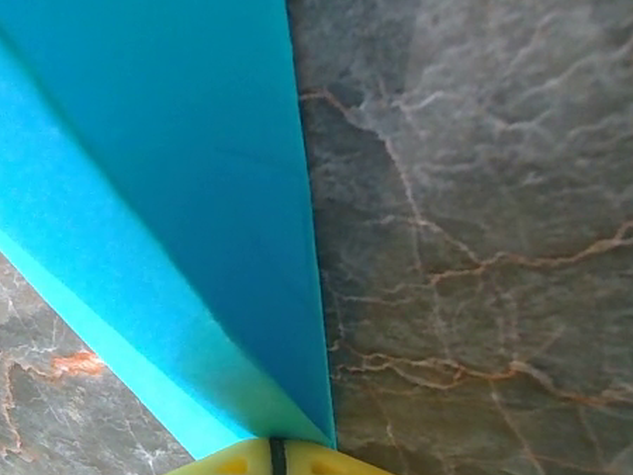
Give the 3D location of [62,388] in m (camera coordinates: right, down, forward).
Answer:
(-0.059, 0.035, 0.124)

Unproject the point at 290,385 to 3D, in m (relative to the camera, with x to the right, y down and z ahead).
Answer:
(-0.004, 0.022, 0.079)

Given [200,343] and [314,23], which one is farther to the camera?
[200,343]

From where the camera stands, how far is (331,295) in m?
0.072

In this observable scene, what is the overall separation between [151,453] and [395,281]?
8.0 centimetres

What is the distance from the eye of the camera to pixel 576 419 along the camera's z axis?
6.2 centimetres

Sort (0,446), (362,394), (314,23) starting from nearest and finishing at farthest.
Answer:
(314,23) < (362,394) < (0,446)

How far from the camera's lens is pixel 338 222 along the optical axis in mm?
66

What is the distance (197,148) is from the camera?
6.6 centimetres

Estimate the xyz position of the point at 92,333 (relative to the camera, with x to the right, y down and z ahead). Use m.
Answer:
(-0.040, 0.017, 0.096)

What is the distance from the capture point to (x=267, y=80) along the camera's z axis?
61mm

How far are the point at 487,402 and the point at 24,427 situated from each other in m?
0.134

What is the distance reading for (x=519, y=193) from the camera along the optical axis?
0.055m

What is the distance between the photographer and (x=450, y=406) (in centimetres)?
7.0

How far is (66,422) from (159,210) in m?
0.088

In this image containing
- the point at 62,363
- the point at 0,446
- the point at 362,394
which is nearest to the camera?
the point at 362,394

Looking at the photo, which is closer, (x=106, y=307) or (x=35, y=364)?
(x=106, y=307)

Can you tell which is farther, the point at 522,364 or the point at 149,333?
the point at 149,333

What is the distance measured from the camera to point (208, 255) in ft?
0.239

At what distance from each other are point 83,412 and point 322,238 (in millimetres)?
88

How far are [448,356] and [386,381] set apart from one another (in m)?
0.011

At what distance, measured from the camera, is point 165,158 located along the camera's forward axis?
6.8 cm
